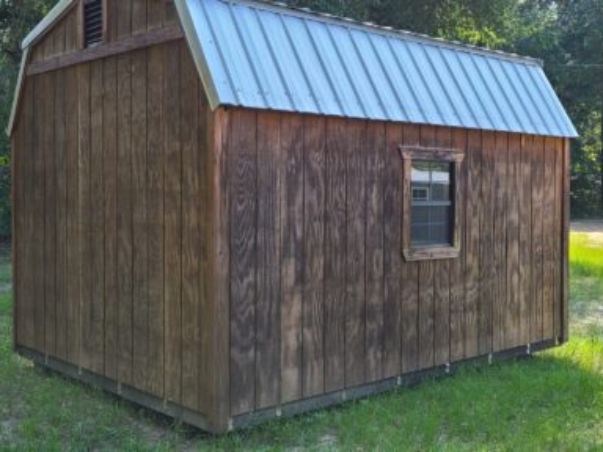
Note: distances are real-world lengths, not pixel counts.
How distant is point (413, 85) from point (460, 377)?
2.35m

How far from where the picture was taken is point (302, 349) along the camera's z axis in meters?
4.83

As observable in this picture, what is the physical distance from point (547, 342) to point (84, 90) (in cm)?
473

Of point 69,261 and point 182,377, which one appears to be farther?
point 69,261

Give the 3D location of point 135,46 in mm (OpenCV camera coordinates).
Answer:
(-1109, -1204, 4857)

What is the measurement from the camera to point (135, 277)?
496 cm

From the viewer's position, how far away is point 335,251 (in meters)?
5.05

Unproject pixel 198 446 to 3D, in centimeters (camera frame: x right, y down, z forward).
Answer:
(-63, 135, 444)

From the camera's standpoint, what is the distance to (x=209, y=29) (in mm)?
4428

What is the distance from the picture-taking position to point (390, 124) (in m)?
5.37

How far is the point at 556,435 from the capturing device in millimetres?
4612

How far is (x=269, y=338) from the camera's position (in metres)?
4.61

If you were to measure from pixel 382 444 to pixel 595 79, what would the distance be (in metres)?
30.4

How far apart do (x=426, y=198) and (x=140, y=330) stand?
2.41 m

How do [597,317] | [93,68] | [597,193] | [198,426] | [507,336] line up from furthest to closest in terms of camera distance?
[597,193]
[597,317]
[507,336]
[93,68]
[198,426]

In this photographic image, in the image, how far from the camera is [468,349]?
6.18 metres

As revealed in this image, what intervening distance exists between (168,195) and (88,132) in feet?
3.75

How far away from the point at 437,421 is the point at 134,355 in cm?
208

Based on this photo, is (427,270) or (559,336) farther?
(559,336)

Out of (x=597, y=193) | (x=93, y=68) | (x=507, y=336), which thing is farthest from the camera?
(x=597, y=193)

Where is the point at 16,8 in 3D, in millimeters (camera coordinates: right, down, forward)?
(-6164, -4704, 15597)

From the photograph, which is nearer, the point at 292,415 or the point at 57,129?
the point at 292,415

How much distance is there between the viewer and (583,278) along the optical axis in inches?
489
